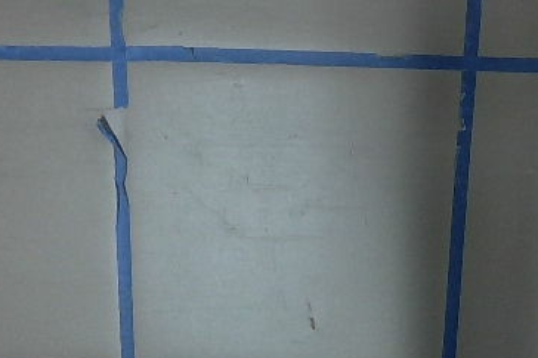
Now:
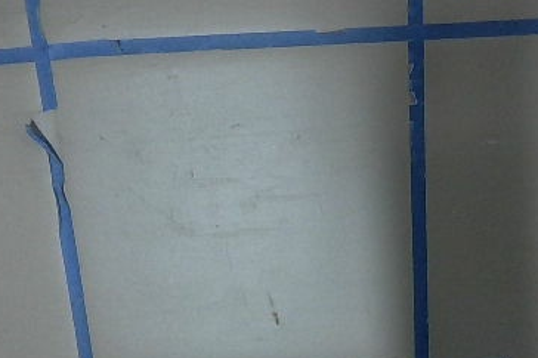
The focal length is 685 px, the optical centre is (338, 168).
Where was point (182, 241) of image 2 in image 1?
[231, 242]
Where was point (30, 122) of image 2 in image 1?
[101, 117]
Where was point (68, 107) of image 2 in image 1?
[138, 106]
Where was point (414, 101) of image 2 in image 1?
[463, 127]
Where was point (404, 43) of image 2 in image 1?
[458, 72]
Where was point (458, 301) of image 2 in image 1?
[488, 320]
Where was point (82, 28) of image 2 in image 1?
[159, 34]
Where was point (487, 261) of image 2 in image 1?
[518, 284]
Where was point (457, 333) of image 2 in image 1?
[483, 352]
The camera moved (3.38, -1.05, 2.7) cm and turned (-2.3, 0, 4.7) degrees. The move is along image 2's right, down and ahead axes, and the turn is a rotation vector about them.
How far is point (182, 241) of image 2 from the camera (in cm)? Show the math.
Same point in image 1: (231, 242)
Lens distortion: small
Corrected for the turn = (231, 242) rotated by (2.3, 0, -4.7) degrees = (237, 223)
Shift in x = 237 - 182 = 55 px
Pixels from centre = 237 - 338 = -101 px
Depth = (focal length × move right - pixels from centre × move ahead) / shift = (685 × 3.38 - (-101) × 2.7) / 55 = (2315.3 - (-272.7)) / 55 = 2588 / 55 = 47.1 cm
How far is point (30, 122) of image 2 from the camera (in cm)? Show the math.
Same point in image 1: (101, 117)
Lens distortion: small
Corrected for the turn = (101, 117) rotated by (2.3, 0, -4.7) degrees = (96, 109)
Shift in x = 96 - 30 = 66 px
Pixels from centre = 96 - 338 = -242 px
Depth = (focal length × move right - pixels from centre × move ahead) / shift = (685 × 3.38 - (-242) × 2.7) / 66 = (2315.3 - (-653.4)) / 66 = 2968.7 / 66 = 45.0 cm
